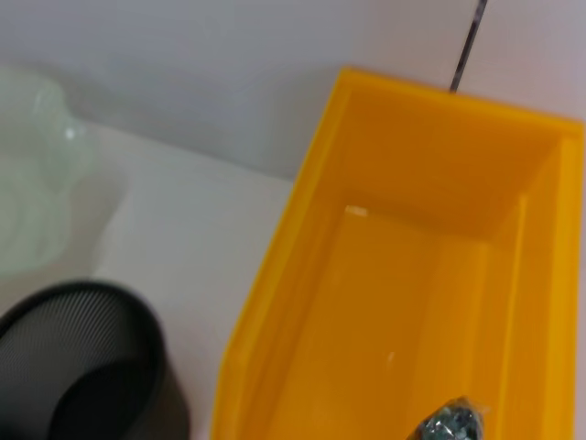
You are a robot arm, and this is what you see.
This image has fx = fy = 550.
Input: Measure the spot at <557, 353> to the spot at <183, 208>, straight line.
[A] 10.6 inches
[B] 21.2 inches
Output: A
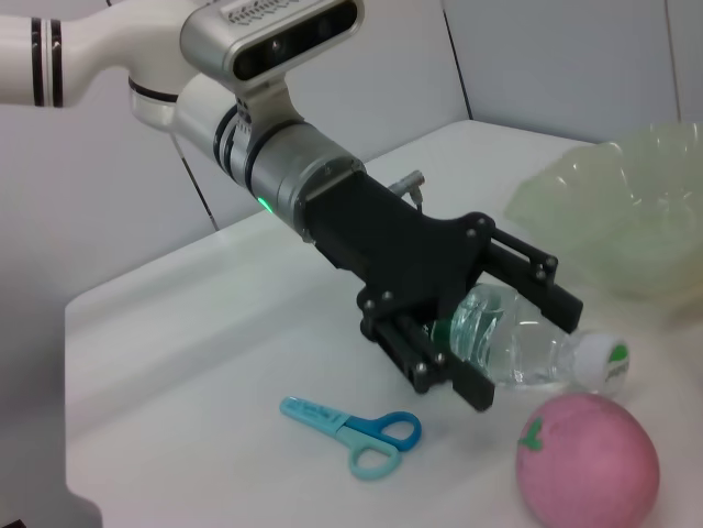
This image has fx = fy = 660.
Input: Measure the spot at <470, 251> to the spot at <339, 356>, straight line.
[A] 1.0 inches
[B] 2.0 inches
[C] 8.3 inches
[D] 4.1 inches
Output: C
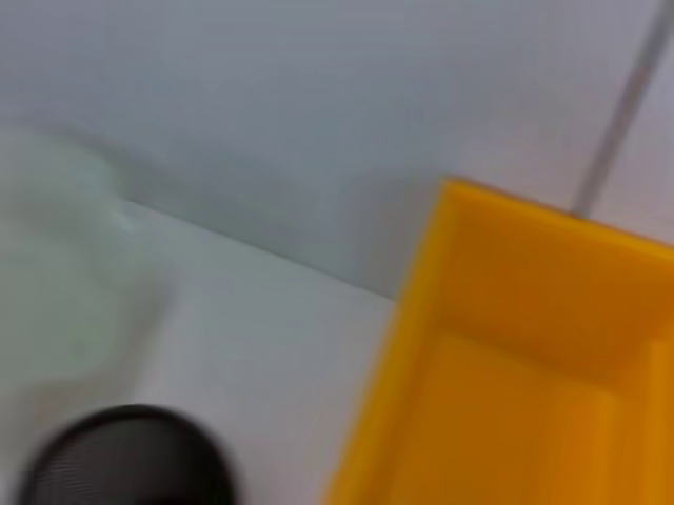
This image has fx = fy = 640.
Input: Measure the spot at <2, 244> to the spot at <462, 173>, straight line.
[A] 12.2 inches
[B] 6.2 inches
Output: A
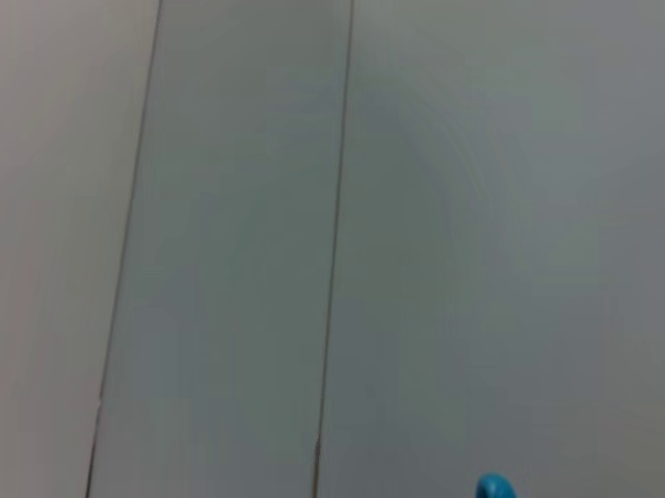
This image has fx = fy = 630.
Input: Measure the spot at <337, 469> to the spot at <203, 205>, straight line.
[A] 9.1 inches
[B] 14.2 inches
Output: B
